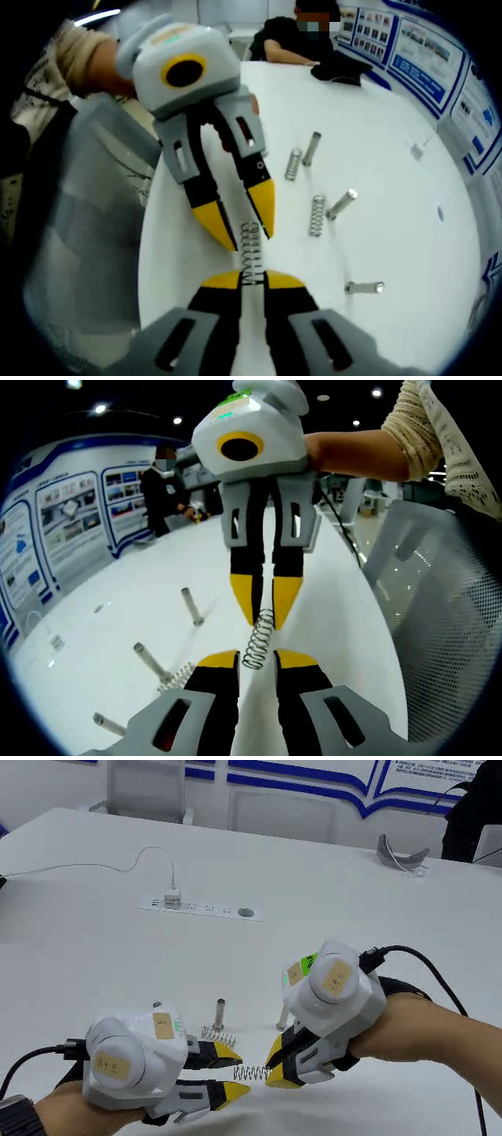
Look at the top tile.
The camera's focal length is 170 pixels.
### Which is further into the scene, point 290,128 or point 256,81?
Point 256,81

### how far away is point 350,233 from the camera in this shot
Use inches.
About 7.2 in

### Of the two, point 386,155 and point 302,236, which is closest to the camera?
Point 302,236

### what depth is point 326,221 at
Use inches.
About 7.6 in

### What's the distance from my viewpoint to point 287,141? Use inches.
About 10.2 in

### In three-dimensional space, how far apart are point 256,81 and point 287,141? Use inches.
About 10.6 in

### Between point 290,128 and point 302,236, how far is it? Use inches.
About 7.6 in

